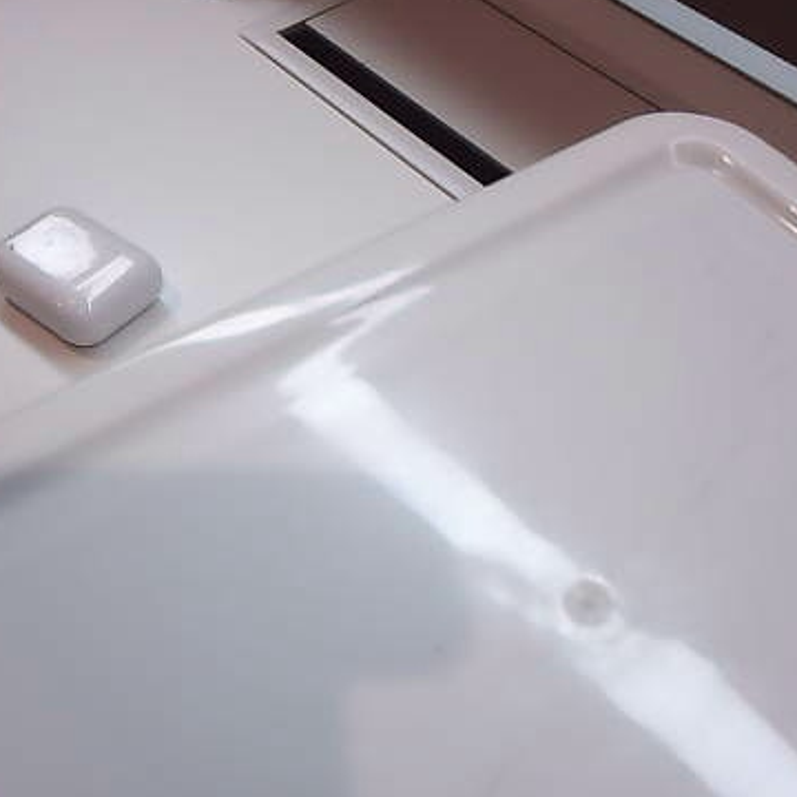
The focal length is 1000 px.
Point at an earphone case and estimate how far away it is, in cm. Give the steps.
Position in the image: (76, 275)
Opposite edges: (11, 234), (138, 319)
Apparent size = √((138 - 11)² + (319 - 234)²) = 153 px
Physical size ≈ 5.3 cm
Distance from the camera = focal length × physical size / apparent size = 1000 × 5.3 / 153 = 34.6 cm
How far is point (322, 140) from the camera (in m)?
0.419
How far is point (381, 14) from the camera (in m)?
0.470
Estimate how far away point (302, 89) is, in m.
0.438
